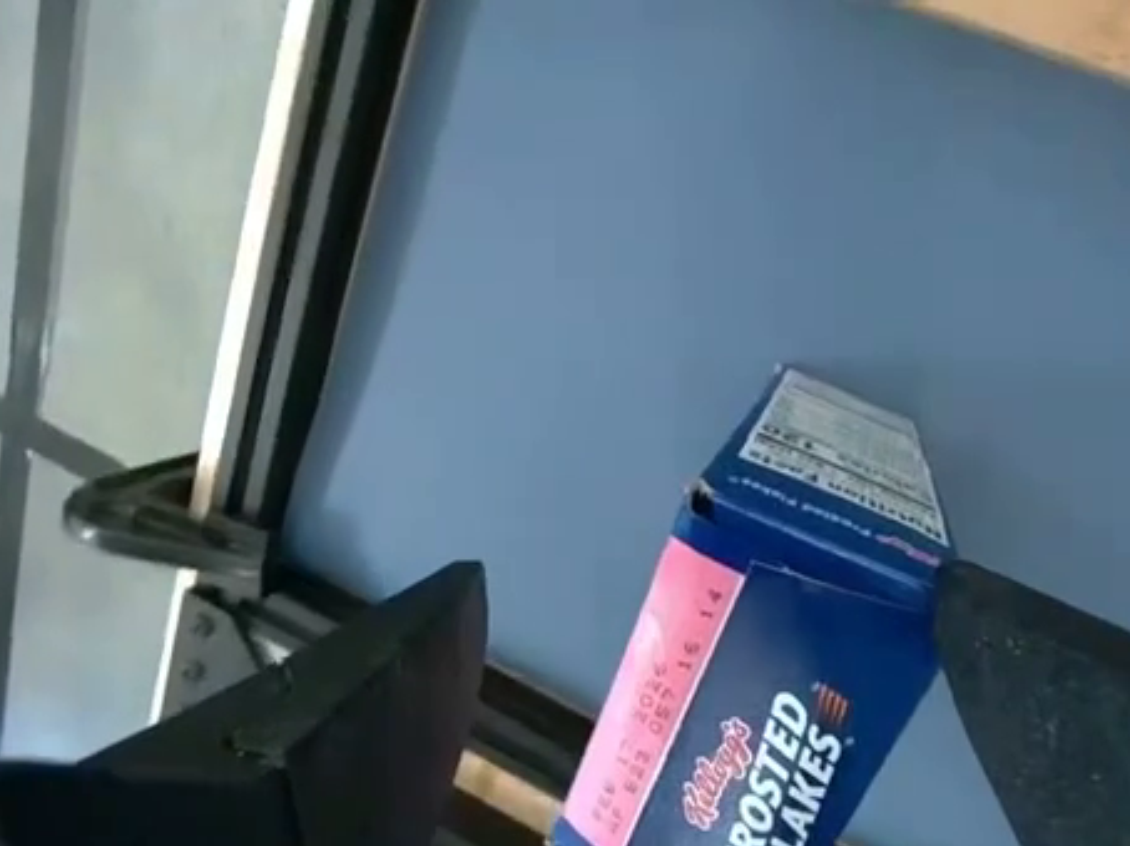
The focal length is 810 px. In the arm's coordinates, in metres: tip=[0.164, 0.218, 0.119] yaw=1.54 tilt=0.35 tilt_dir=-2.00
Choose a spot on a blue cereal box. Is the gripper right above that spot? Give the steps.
Blue cereal box: pixel (797, 660)
Where the gripper would land: (716, 596)
Offset right in the picture ≈ 0.011 m
Offset up in the picture ≈ -0.007 m
Picture right, in the arm's axes = (cos(yaw), sin(yaw)) = (cos(1.54), sin(1.54)) = (0.031, 1.000)
Picture up, in the arm's axes = (-sin(yaw), cos(yaw)) = (-1.000, 0.031)
Move = offset right × picture right + offset up × picture up = 0.011 × (0.031, 1.000) + (-0.007) × (-1.000, 0.031) = (0.007, 0.011) m
Target = tip + move = (0.164, 0.218) + (0.007, 0.011) = (0.171, 0.229) m
Length of the move = √(0.007² + 0.011²) = 0.013 m
Lined up (within 0.02 m)? 0.013 < 0.02, so yes
